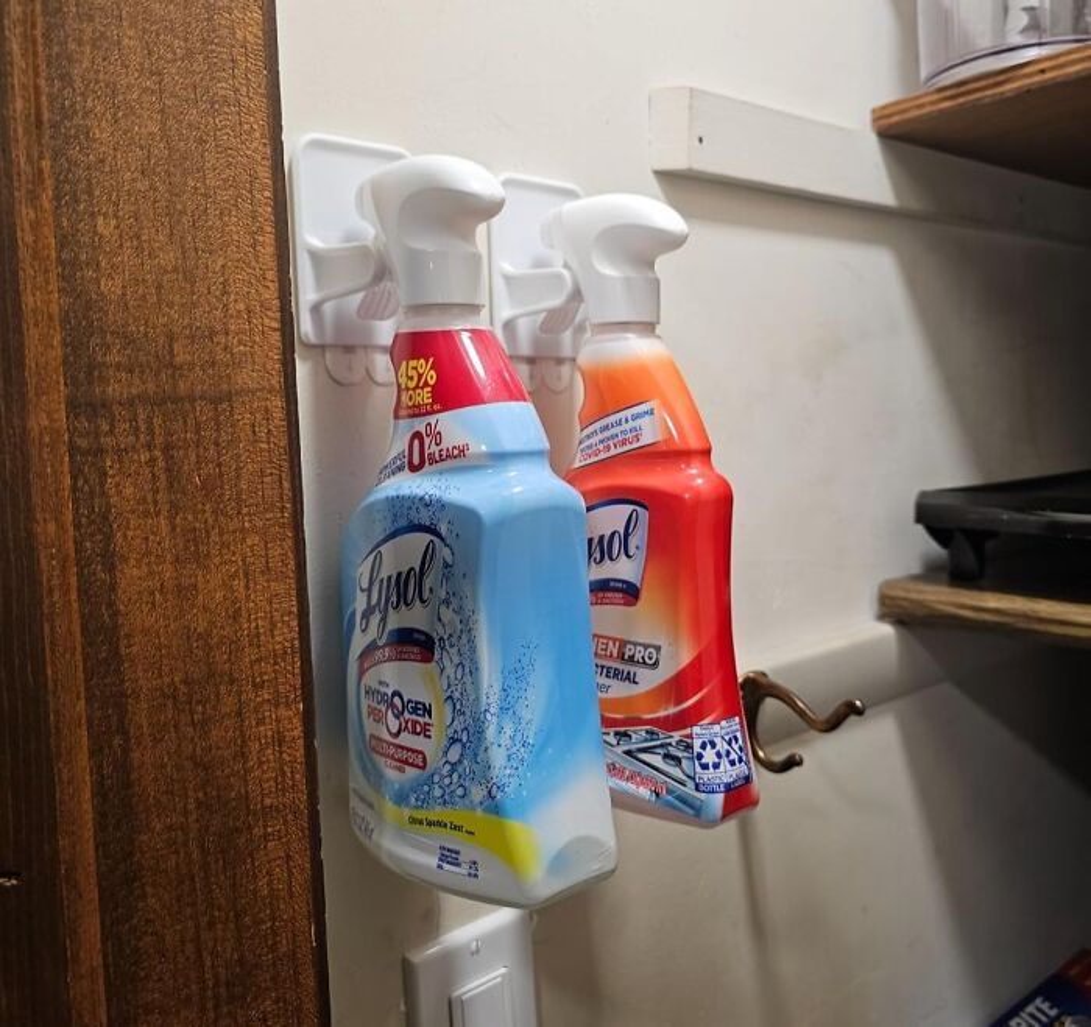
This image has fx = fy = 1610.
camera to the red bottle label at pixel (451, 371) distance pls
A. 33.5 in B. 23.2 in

B

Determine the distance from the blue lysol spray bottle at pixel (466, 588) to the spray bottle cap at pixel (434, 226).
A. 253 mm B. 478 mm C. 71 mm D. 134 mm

D

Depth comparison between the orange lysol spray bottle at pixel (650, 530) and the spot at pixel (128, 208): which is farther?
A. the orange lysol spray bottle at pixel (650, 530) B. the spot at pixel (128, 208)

A

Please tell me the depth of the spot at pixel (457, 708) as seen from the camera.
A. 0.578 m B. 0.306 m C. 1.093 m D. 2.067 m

A

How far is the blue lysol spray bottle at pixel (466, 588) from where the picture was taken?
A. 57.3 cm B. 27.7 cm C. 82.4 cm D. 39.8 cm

A

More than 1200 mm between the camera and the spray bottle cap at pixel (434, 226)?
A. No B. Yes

A

